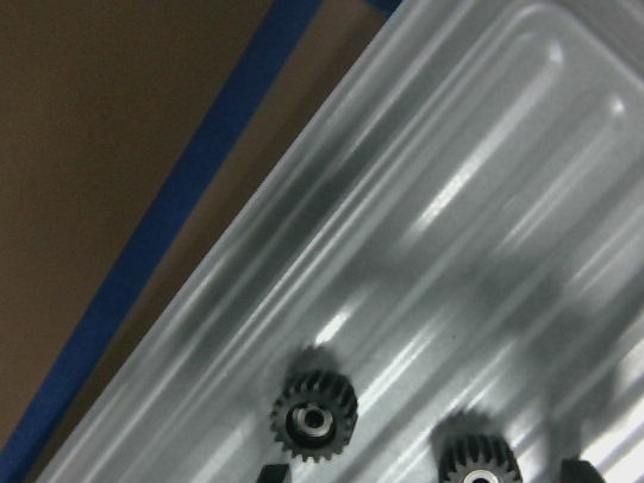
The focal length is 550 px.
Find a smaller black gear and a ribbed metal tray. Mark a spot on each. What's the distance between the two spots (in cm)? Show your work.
Smaller black gear: pixel (313, 415), depth ≈ 14.6 cm
Ribbed metal tray: pixel (508, 225), depth ≈ 13.8 cm
Offset across the image ≈ 7.0 cm
Depth offset = 14.6 - 13.8 = 0.8 cm
Total distance = √(offset across the image² + depth offset²) = √(7.0² + 0.8²) = 7.0 cm
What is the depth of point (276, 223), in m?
0.142
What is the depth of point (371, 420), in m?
0.152
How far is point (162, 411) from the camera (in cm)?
15.5
